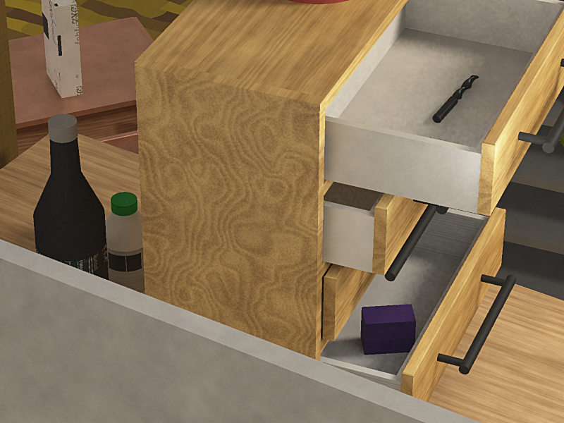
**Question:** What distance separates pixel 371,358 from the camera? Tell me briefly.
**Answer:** Its depth is about 1.95m.

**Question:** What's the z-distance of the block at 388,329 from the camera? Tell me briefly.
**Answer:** Looks like 1.94m.

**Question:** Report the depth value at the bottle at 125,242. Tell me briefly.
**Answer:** 2.15m from the camera.

